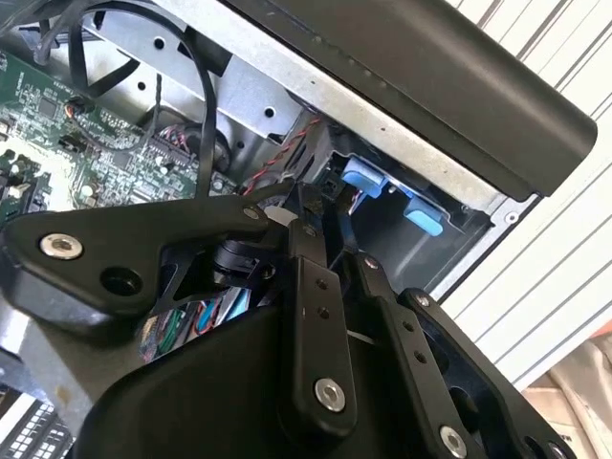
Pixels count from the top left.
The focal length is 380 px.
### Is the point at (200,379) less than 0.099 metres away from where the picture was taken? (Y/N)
Y

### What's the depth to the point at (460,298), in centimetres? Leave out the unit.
36.4

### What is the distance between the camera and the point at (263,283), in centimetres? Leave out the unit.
11.0

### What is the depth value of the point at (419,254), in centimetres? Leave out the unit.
19.3

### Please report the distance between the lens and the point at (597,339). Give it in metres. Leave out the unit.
0.663

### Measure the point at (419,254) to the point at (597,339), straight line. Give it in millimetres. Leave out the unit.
682

